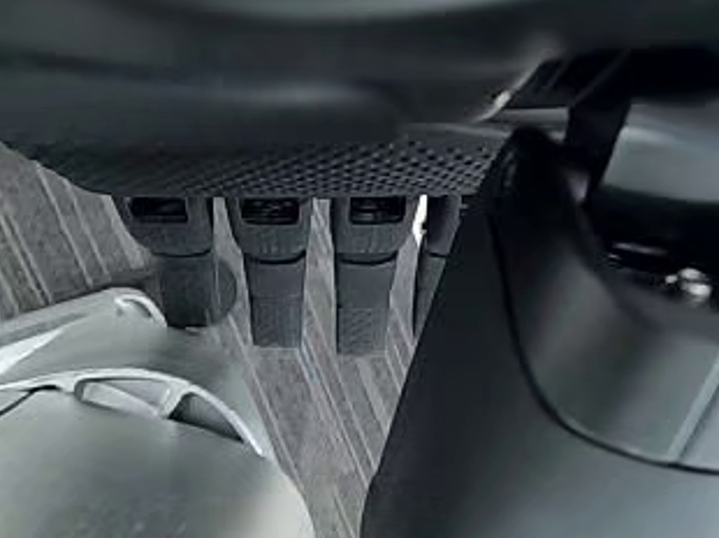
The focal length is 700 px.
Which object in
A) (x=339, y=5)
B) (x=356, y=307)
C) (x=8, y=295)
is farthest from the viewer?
(x=8, y=295)

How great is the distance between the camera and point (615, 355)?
0.052 metres

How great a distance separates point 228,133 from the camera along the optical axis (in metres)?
0.071

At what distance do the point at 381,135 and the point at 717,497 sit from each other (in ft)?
0.152

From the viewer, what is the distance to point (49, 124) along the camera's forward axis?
67 mm

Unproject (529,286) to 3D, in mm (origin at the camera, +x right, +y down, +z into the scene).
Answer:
(13, 2, 57)

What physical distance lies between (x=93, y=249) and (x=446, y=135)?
1.799 ft

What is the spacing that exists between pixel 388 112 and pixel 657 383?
1.35 inches

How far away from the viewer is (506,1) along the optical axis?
52 millimetres

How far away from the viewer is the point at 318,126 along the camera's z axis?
71mm

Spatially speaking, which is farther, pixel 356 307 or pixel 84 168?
pixel 356 307

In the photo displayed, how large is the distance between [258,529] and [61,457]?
0.108 ft

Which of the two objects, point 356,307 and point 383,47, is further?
point 356,307

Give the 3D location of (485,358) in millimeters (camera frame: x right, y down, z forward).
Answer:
(11, 8, 60)

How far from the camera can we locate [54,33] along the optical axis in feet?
0.179

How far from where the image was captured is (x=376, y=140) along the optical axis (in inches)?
3.04

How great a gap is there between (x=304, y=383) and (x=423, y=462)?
23.30 inches

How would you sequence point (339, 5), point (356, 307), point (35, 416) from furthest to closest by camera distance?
1. point (356, 307)
2. point (35, 416)
3. point (339, 5)

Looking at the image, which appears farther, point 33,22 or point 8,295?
point 8,295

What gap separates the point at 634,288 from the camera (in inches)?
2.06

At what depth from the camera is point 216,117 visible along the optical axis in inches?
2.62

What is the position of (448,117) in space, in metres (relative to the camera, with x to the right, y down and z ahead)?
(0.009, -0.015, 0.071)

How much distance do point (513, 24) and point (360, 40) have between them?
0.011 m
